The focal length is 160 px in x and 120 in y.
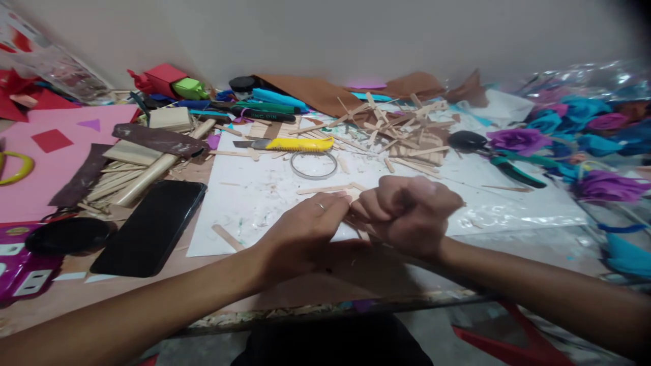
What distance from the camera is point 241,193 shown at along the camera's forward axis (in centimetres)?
25.7

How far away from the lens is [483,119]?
370 millimetres

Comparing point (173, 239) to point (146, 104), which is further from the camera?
point (146, 104)

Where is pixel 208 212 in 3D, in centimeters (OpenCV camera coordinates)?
(-16.1, 5.1, 23.7)

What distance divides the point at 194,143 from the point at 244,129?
0.09m

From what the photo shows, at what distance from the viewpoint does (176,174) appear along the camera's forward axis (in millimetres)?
274

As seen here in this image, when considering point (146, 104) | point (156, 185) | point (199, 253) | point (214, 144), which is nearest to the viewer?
point (199, 253)

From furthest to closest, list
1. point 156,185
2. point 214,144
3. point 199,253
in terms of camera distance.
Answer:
point 214,144 > point 156,185 > point 199,253

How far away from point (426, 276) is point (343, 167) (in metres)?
0.23

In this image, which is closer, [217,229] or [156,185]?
[217,229]

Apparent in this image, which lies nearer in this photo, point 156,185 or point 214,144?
point 156,185

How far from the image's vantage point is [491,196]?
0.898ft

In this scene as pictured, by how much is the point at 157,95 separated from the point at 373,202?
1.841 feet

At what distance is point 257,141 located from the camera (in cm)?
29.6

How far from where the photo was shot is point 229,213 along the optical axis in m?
0.24

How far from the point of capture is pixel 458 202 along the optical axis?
0.09 metres

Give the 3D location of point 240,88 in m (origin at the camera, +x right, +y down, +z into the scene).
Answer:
(-0.164, -0.270, 0.339)

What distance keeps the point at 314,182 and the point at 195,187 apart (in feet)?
0.60

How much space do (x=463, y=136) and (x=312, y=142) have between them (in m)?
0.30

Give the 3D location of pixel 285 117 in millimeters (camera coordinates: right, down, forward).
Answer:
(-66, -175, 315)

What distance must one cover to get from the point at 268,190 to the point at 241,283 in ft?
0.51

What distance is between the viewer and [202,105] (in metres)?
0.34

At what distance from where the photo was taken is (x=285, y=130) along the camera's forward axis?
0.32 meters
